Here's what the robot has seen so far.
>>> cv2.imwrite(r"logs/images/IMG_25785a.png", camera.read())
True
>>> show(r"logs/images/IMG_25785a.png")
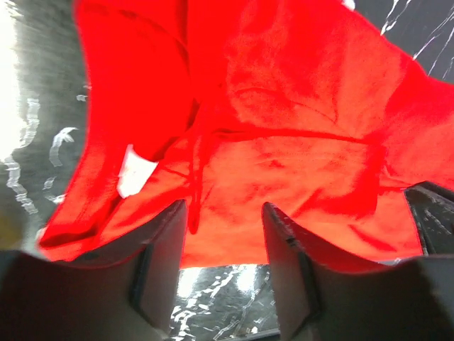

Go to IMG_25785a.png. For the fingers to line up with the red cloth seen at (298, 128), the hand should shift 5 centimetres right.
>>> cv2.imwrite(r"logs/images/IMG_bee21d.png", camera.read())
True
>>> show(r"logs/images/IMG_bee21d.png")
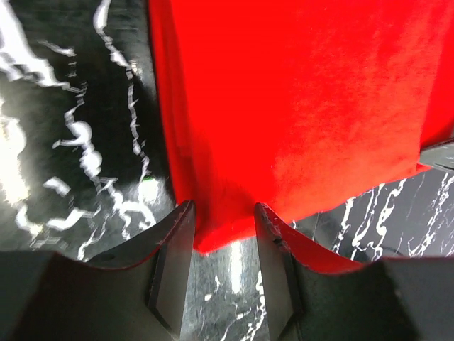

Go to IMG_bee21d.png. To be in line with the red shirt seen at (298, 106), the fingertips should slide 4 centimetres right.
